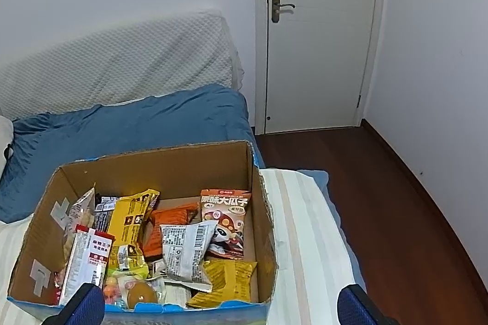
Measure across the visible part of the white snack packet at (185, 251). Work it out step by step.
Real size ≈ 8.3 cm
Endpoints: (183, 285), (188, 225)
Size in pixels = √((188 − 183)² + (285 − 225)²) = 60 px
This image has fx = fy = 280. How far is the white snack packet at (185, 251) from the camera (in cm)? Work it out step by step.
Distance = focal length × real size ÷ size in pixels = 280 × 8.3 ÷ 60 = 38.7 cm
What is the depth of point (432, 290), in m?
1.213
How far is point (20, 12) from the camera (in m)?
1.200
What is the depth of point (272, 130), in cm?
247.6
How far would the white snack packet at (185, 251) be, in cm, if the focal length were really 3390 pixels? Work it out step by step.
Distance = focal length × real size ÷ size in pixels = 3390 × 8.3 ÷ 60 = 469.0 cm
